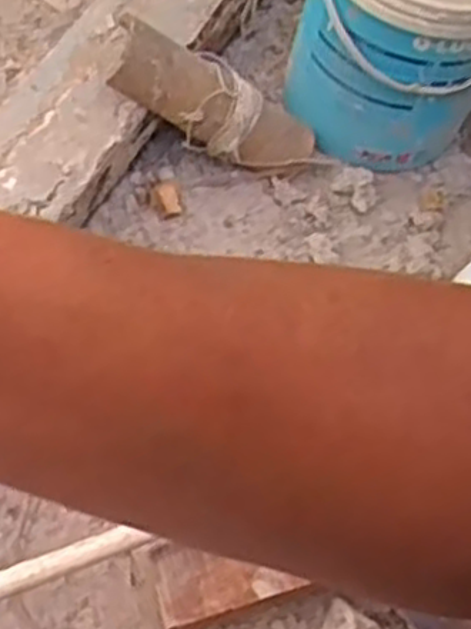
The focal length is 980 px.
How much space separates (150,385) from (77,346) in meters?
0.017

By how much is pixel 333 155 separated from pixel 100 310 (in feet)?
2.338

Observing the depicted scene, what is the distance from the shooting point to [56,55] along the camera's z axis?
0.817 meters

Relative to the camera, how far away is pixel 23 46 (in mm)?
910

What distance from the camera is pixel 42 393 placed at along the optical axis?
0.177 m

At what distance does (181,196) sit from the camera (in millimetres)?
825

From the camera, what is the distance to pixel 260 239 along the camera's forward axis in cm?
81.9

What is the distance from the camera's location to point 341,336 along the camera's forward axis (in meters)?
0.207

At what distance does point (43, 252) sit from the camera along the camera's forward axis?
0.172 meters

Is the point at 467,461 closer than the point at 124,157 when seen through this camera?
Yes

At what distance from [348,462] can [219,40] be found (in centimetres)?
72.4

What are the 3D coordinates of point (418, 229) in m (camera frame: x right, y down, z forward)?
(0.158, -0.074, 0.845)

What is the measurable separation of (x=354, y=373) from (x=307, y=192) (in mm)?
652

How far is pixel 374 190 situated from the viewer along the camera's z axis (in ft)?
2.813

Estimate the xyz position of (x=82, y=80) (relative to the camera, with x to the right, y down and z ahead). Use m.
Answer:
(-0.127, -0.193, 0.790)

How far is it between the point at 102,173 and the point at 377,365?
58.2cm

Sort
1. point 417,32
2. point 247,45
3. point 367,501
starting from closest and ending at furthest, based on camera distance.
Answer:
point 367,501
point 417,32
point 247,45

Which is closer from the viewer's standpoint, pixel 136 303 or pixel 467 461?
pixel 136 303

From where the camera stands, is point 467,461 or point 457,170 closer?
point 467,461

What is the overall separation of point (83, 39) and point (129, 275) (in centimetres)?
68.8

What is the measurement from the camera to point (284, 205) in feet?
2.761

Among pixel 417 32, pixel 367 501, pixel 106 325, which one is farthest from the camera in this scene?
pixel 417 32

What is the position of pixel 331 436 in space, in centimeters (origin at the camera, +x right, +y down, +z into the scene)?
(2.0, 2.5, 20.2)
